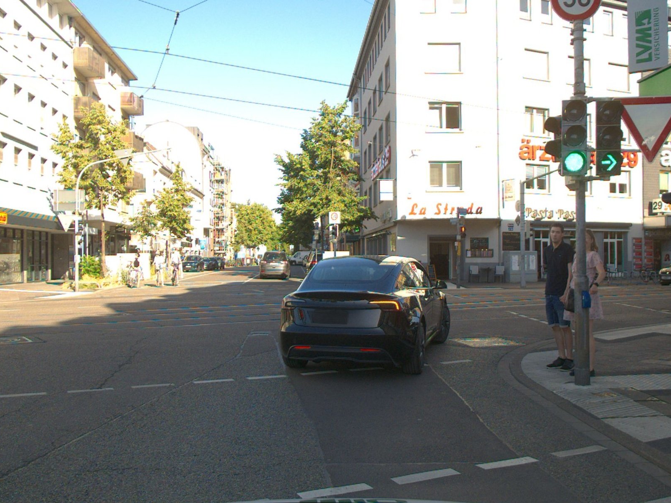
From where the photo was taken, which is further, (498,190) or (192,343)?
(498,190)

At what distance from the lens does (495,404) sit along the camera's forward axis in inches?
270

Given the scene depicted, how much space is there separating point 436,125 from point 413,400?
32.0 meters

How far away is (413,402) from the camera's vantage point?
6.80 metres

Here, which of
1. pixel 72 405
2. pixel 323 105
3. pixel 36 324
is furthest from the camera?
pixel 323 105

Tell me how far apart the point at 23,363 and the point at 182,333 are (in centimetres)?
363

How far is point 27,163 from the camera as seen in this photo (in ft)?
116

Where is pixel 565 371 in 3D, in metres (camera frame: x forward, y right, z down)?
(8.60, 2.89, 1.44)

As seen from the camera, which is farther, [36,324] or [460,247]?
[460,247]

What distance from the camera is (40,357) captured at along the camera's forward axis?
922 cm

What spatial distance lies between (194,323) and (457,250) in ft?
89.2

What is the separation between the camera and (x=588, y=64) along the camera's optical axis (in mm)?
7915

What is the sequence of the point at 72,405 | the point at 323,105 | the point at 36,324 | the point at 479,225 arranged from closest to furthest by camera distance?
the point at 72,405, the point at 36,324, the point at 479,225, the point at 323,105

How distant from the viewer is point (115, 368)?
8.58 metres

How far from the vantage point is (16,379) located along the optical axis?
7.85m

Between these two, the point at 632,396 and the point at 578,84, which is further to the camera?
the point at 578,84

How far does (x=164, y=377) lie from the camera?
26.6ft

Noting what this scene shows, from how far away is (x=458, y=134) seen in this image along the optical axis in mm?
37155

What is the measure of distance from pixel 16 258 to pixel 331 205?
1685 centimetres

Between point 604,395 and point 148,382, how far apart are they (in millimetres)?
4974

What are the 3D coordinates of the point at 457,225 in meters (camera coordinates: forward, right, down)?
(37.14, 6.64, -1.36)

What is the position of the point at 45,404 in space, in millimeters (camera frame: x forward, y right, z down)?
(6637, -2870, 1442)

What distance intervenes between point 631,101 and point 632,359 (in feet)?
11.3
